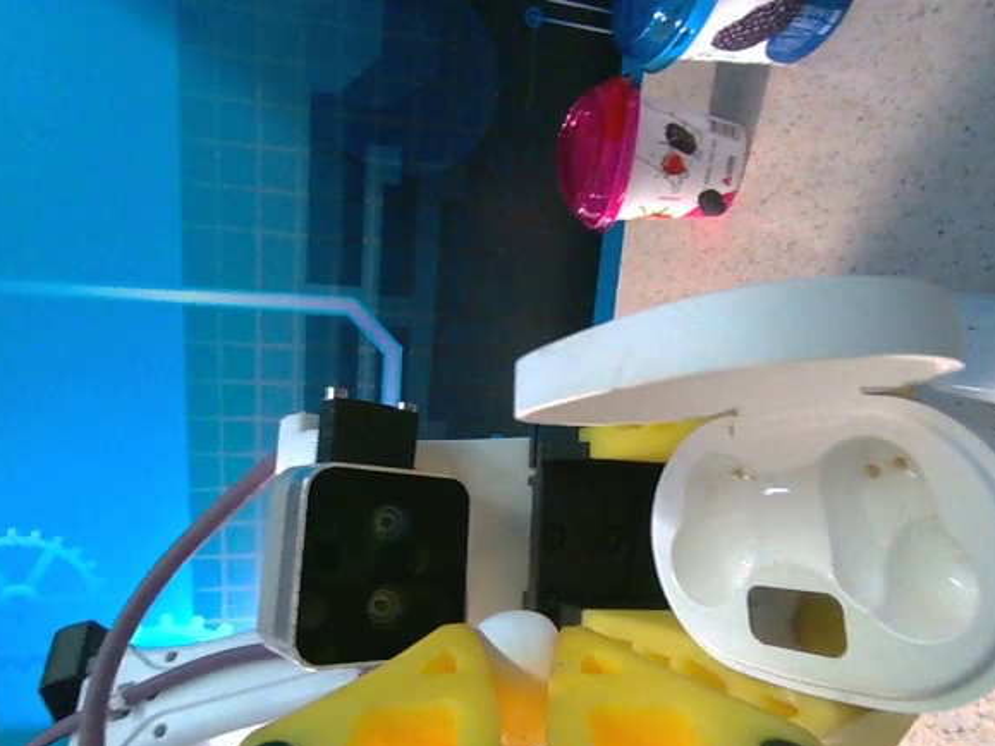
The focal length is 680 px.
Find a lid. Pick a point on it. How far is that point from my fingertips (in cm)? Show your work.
Where the fingertips would meet: at (524, 669), depth ≈ 9.3 cm
Lid: at (781, 342), depth ≈ 6.5 cm
Forward = object depth - fingertip depth = 6.5 - 9.3 = -2.8 cm
Right of the fingertips ≈ 2.5 cm
Down from the fingertips ≈ -4.2 cm
Straight-line distance = √(forward² + right² + down²) = √((-2.8)² + 2.5² + (-4.2)²) = 5.6 cm
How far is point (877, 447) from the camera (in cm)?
8.7
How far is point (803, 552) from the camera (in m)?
0.092
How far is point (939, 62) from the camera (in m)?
0.318
